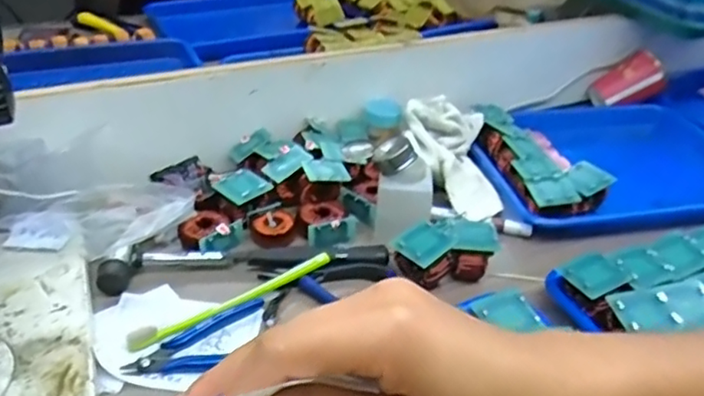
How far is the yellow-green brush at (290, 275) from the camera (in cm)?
53.8
